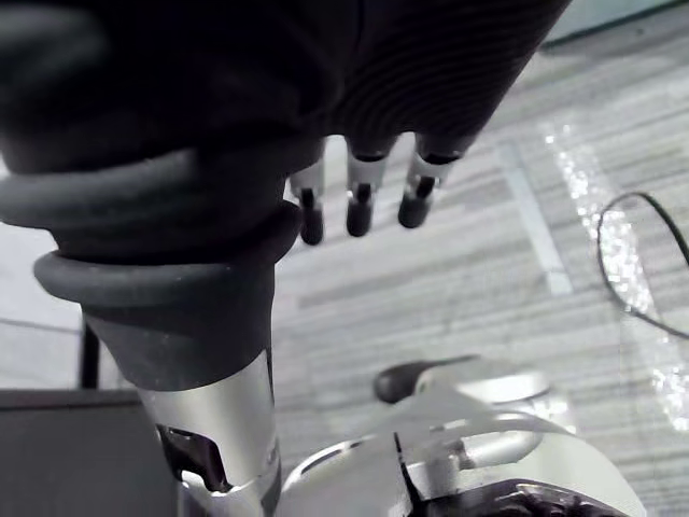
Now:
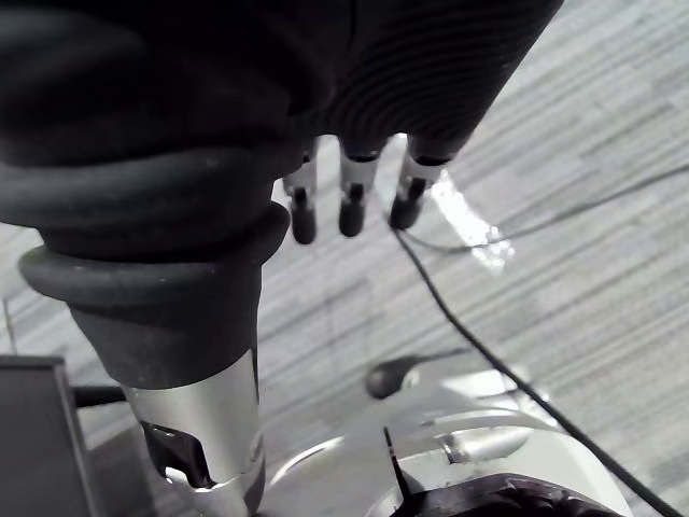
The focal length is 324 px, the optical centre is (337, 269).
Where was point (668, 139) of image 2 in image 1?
out of view
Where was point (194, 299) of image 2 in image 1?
on the gripper
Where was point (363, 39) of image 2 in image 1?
on the gripper
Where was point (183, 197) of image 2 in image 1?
on the gripper
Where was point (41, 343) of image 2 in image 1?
hidden
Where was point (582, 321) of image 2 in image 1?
out of view
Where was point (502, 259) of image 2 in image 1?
out of view
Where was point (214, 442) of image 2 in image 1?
on the gripper
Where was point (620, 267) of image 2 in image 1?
out of view
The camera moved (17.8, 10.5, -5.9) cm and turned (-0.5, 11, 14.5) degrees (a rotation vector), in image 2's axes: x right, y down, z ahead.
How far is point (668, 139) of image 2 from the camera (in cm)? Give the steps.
Same point in image 1: out of view, so can't triangulate
Estimated depth ≈ 53.8 cm
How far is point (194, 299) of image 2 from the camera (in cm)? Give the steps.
Same point in image 1: it moves with the camera, so can't triangulate
Estimated depth ≈ 6.3 cm
